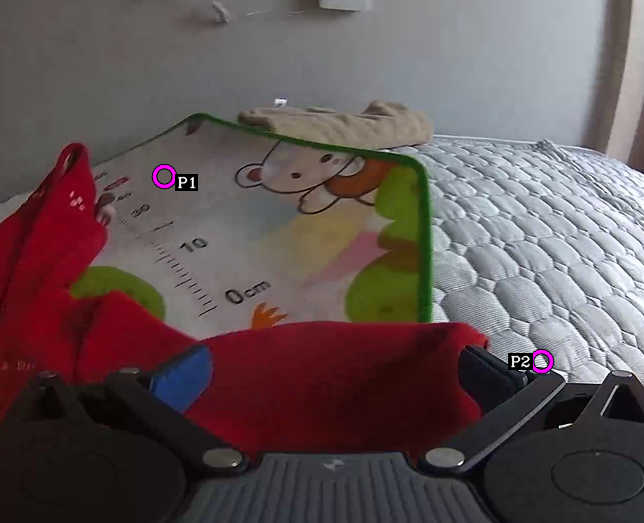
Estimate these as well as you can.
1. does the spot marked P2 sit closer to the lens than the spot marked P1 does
yes
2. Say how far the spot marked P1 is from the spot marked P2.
approximately 65.7 centimeters
